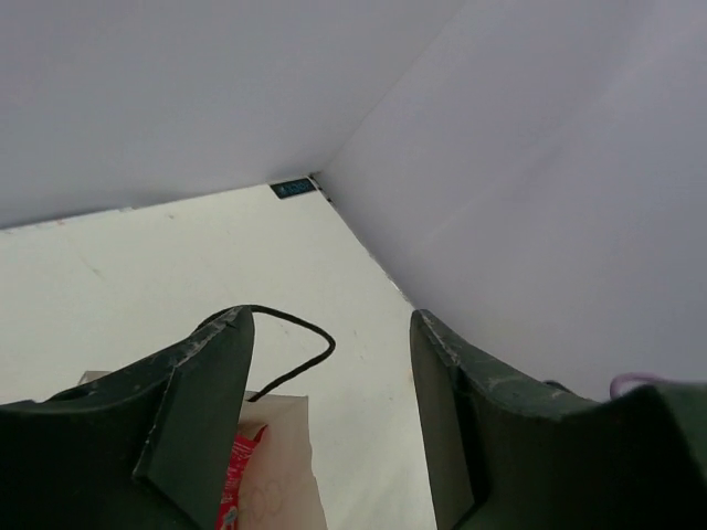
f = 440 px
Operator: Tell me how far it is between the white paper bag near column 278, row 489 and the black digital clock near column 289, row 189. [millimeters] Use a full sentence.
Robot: The vector from the white paper bag near column 278, row 489 to the black digital clock near column 289, row 189 has a length of 574 mm.
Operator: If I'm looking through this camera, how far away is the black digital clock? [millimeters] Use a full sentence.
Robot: Along the camera's viewing axis, the black digital clock is 772 mm out.
